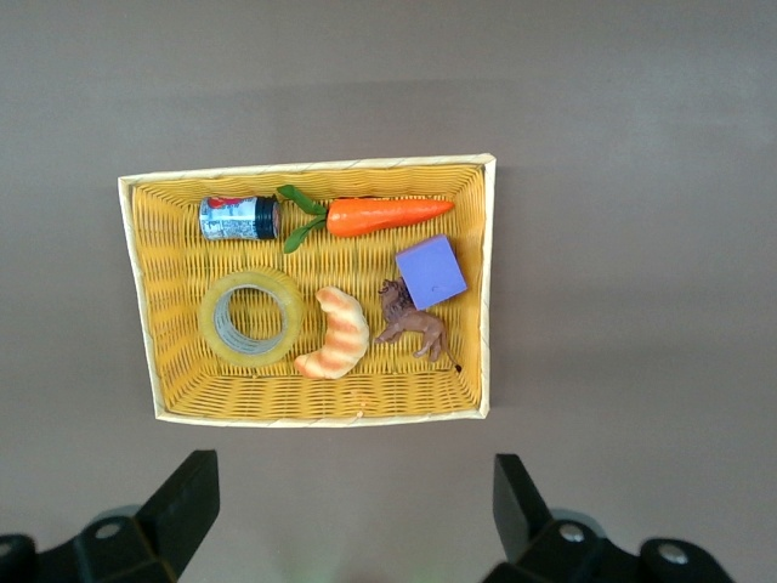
Would a 600 mm advance along the gripper axis move the fingertips beyond the level of the yellow basket located at x=310, y=170? Yes
vertically in the picture, does the yellow basket located at x=310, y=170 go down or up to reach the tape located at x=251, y=320? down
Relative to the tape located at x=251, y=320, is the gripper on the left side? No
